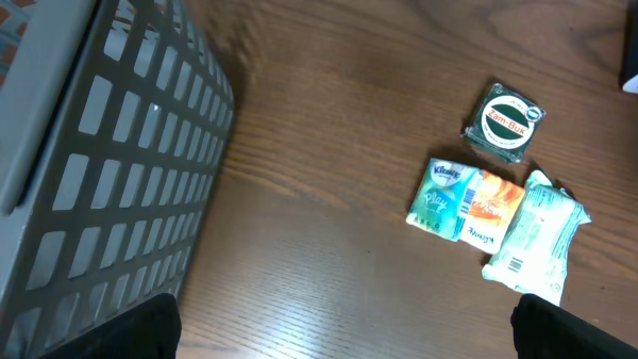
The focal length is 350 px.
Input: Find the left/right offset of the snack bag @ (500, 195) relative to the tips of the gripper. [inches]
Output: Right: 6.3 in
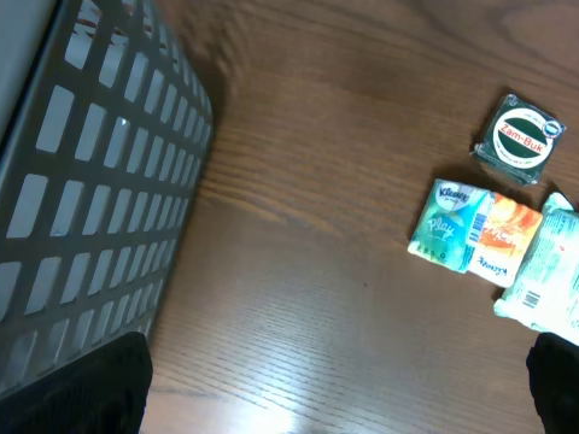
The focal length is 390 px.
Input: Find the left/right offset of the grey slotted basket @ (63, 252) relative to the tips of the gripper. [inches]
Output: Left: 5.2 in
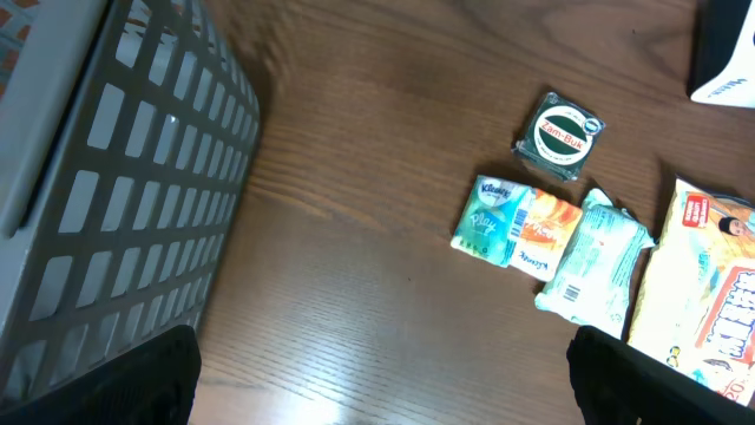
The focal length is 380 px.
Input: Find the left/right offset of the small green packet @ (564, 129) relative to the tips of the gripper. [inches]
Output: Right: 6.8 in
